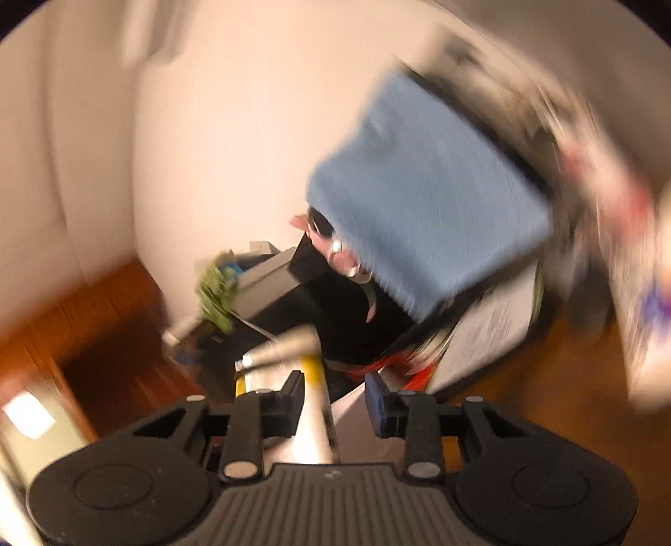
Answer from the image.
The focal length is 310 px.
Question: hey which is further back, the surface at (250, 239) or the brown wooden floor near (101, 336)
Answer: The brown wooden floor near (101, 336).

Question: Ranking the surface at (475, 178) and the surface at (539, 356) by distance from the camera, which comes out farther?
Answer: The surface at (475, 178).

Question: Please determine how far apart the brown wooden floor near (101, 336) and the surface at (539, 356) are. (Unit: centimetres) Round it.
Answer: 234 cm.

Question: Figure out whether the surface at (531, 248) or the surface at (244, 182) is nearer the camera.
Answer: The surface at (531, 248).

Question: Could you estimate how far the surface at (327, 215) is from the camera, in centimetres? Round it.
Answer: 60 cm.

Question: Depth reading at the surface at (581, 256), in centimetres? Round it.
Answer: 32 cm.

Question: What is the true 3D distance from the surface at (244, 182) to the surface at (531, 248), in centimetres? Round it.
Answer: 87 cm.

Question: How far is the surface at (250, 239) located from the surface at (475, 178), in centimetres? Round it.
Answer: 84 cm.

